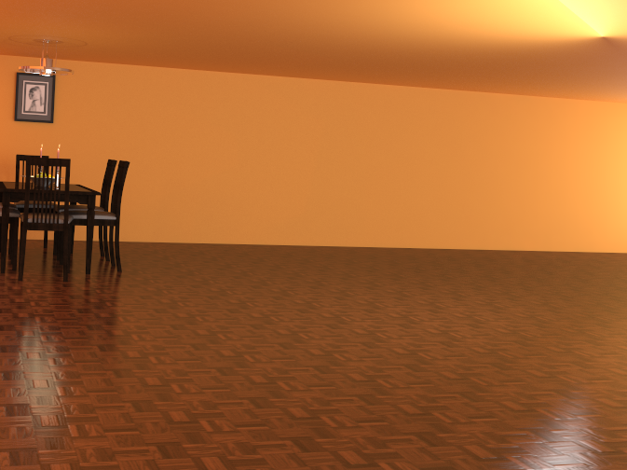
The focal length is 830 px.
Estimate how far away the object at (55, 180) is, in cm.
620.1
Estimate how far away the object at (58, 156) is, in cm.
596.7
